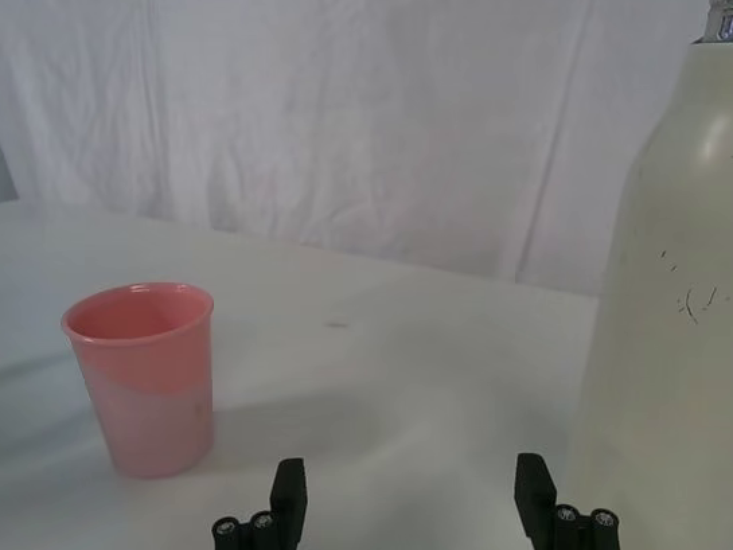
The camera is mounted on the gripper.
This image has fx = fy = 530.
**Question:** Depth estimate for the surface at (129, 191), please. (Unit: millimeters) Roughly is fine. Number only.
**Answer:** 807

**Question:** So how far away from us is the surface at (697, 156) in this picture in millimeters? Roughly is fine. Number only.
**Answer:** 147

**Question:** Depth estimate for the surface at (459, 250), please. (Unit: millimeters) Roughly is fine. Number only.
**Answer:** 605

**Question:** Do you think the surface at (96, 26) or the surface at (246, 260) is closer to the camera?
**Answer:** surface at (246, 260)

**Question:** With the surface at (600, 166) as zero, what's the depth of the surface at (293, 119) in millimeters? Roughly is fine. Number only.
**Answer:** 145

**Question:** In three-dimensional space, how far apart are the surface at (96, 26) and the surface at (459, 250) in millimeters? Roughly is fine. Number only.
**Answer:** 578

